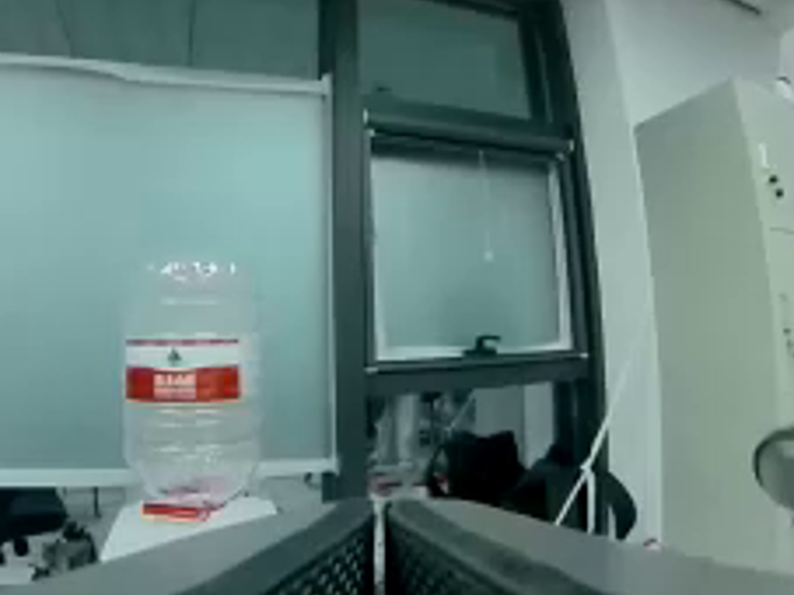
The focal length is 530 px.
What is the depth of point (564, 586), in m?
0.07
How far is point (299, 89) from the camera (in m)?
1.60
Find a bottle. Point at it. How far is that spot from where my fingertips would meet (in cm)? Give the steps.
Where the fingertips would meet: pixel (404, 493), depth ~ 11.0 cm
Bottle: pixel (190, 344), depth ~ 78.3 cm
Ahead = object depth - fingertip depth = 78.3 - 11.0 = 67.3 cm
Right of the fingertips ~ -28.1 cm
Down from the fingertips ~ 9.2 cm
Total distance = sqrt(ahead**2 + right**2 + down**2) = sqrt(67.3**2 + (-28.1)**2 + 9.2**2) = 73.5 cm
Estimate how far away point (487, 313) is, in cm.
170.3
